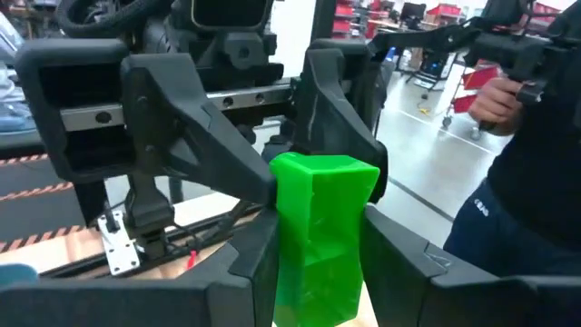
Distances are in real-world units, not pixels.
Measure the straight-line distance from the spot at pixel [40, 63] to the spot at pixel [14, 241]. ~759mm
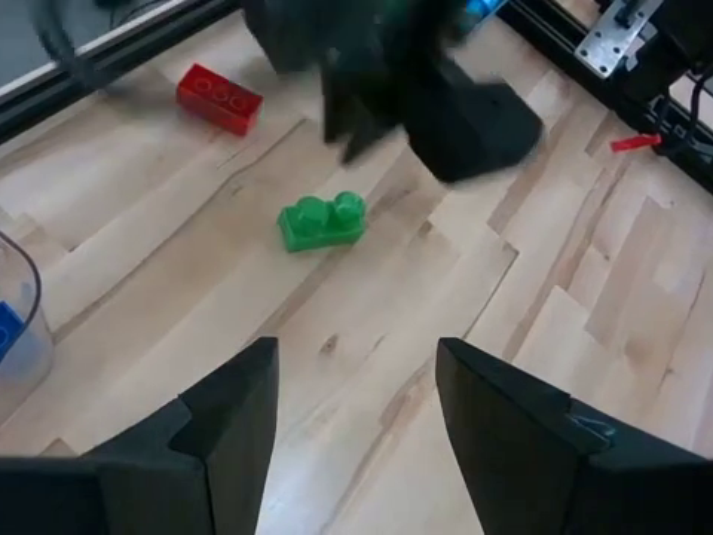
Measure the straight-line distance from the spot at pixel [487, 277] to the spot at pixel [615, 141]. ~291mm
